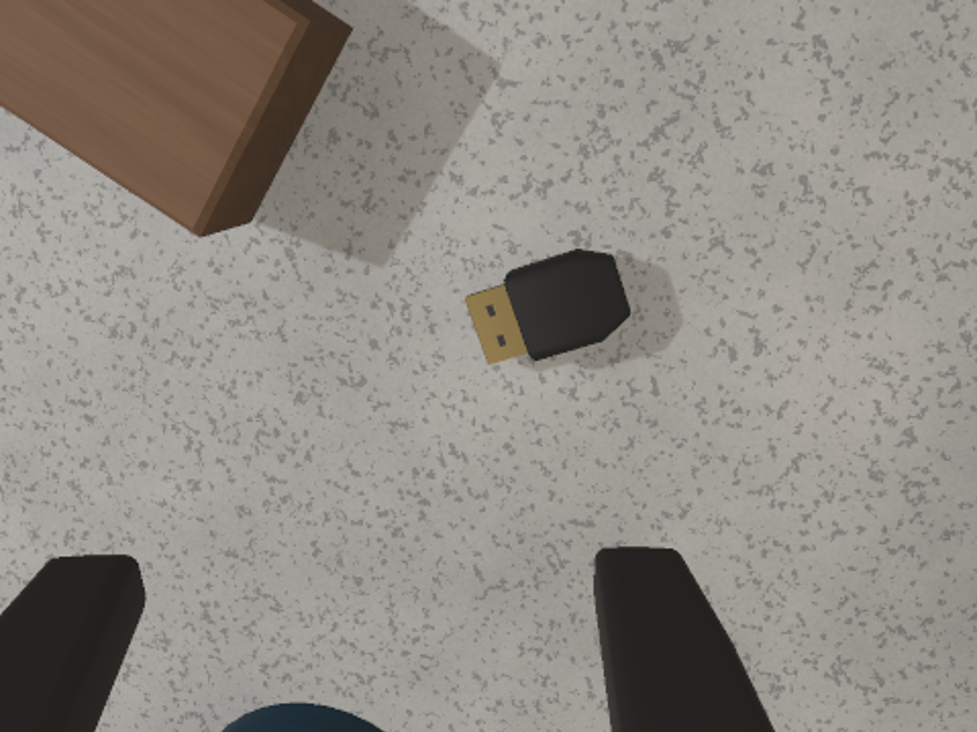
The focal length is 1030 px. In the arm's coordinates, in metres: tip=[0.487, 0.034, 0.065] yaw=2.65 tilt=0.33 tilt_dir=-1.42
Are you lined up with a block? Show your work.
Block: at (172, 92)
Spot straight below the gripper: (551, 314)
Error right in the picture: about -0.064 m
Error up in the picture: about 0.041 m
Picture right, in the arm's axes = (cos(yaw), sin(yaw)) = (cos(2.65), sin(2.65)) = (-0.882, 0.472)
Picture up, in the arm's axes = (-sin(yaw), cos(yaw)) = (-0.472, -0.882)
Move = error right * picture right + error up * picture up = -0.064 * (-0.882, 0.472) + 0.041 * (-0.472, -0.882) = (0.037, -0.066) m
Goal = tip + move = (0.487, 0.034) + (0.037, -0.066) = (0.524, -0.032) m
Distance to move = sqrt(0.037^2 + (-0.066)^2) = 0.076 m
Lined up (within 0.02 m)? 0.076 >= 0.02, so no
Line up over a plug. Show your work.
Plug: at (549, 306)
Spot straight below the gripper: (551, 314)
Error right in the picture: about 0.000 m
Error up in the picture: about 0.001 m
Picture right, in the arm's axes = (cos(yaw), sin(yaw)) = (cos(2.65), sin(2.65)) = (-0.882, 0.472)
Picture up, in the arm's axes = (-sin(yaw), cos(yaw)) = (-0.472, -0.882)
Move = error right * picture right + error up * picture up = 0.000 * (-0.882, 0.472) + 0.001 * (-0.472, -0.882) = (0.000, -0.001) m
Goal = tip + move = (0.487, 0.034) + (0.000, -0.001) = (0.487, 0.033) m
Distance to move = sqrt(0.000^2 + (-0.001)^2) = 0.001 m
Already lined up (within 0.02 m)? 0.001 < 0.02, so yes
